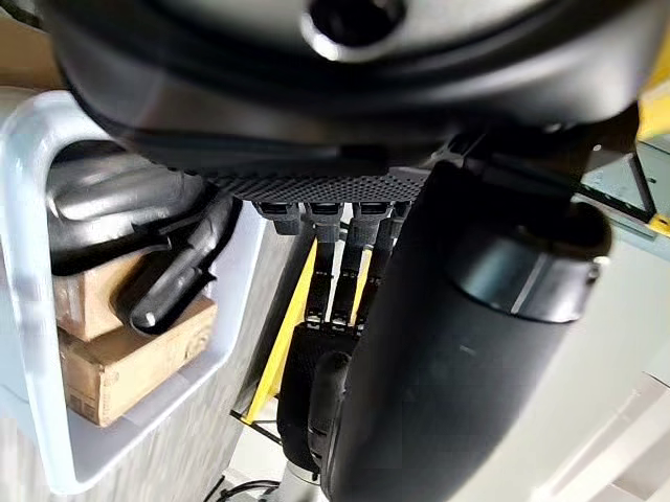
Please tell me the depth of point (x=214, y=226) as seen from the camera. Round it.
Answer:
Roughly 59 cm.
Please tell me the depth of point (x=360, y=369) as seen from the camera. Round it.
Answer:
Roughly 7 cm.
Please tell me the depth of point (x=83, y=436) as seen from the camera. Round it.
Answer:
Roughly 51 cm.
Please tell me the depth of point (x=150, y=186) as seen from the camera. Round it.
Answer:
Roughly 44 cm.
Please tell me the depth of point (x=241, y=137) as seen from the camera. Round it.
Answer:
Roughly 6 cm.
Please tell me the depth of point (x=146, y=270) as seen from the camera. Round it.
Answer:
Roughly 50 cm.
